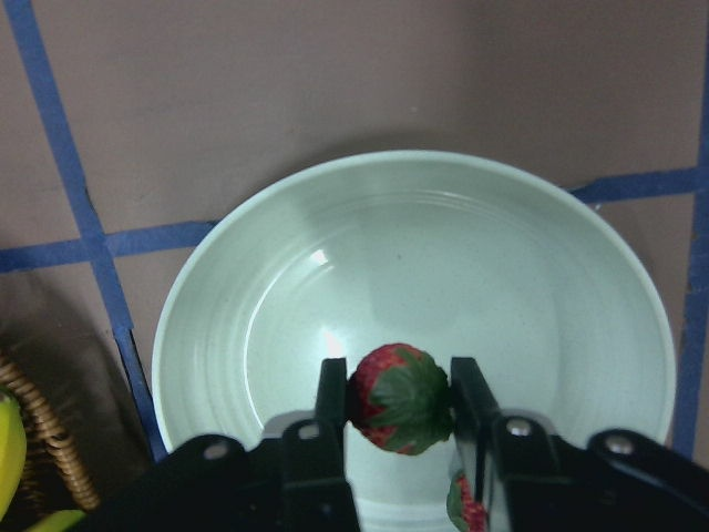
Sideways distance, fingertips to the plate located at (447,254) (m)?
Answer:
0.019 metres right, more or less.
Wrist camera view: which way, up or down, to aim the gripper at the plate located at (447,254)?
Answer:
The gripper should go up.
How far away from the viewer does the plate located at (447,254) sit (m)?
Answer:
Estimated at 0.199 metres.
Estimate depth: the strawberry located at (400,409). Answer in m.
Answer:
0.145 metres or so.
